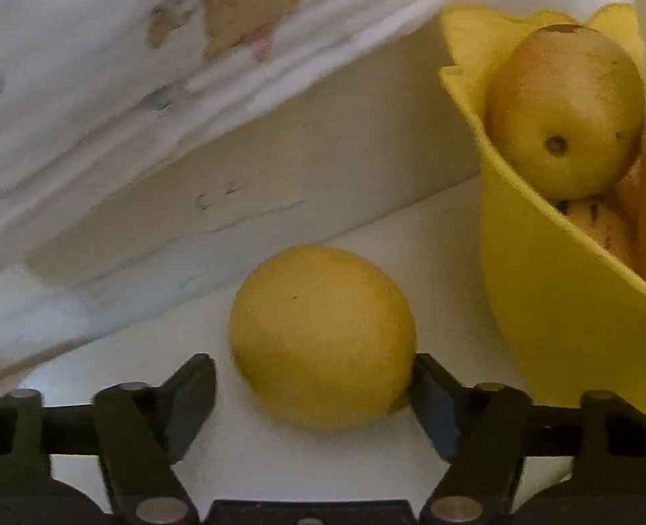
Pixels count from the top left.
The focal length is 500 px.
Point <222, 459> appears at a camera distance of 6 inches.
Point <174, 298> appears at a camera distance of 7 inches.
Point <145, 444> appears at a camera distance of 3 inches.
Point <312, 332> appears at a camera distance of 5 inches.
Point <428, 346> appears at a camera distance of 7 inches.
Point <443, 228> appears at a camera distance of 8 inches.
